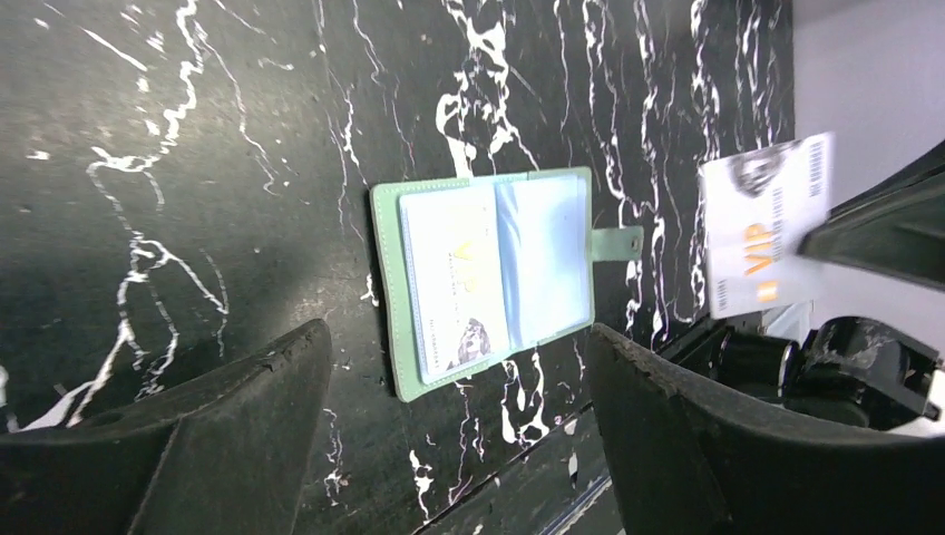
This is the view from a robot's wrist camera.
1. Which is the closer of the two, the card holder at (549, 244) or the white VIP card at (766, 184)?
The white VIP card
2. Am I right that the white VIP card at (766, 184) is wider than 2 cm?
Yes
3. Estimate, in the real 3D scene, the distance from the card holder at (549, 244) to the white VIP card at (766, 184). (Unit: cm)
11.3 cm
